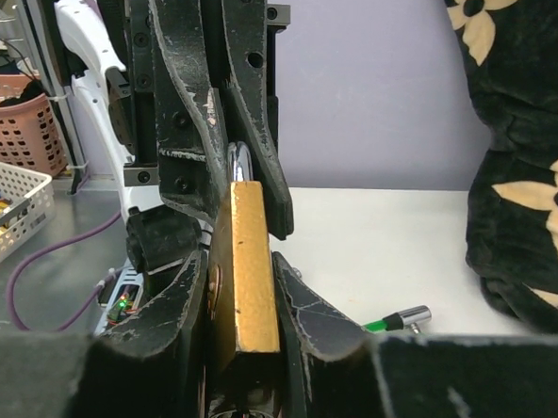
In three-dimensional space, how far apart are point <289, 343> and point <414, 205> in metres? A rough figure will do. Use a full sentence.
A string stretched from point <289, 343> to point <414, 205> would measure 0.71 meters.

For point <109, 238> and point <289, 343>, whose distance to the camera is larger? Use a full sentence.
Of point <109, 238> and point <289, 343>, the more remote from the camera is point <109, 238>.

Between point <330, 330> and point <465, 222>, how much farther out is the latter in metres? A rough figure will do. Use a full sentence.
Compared with point <330, 330>, point <465, 222> is farther from the lens by 0.64 meters.

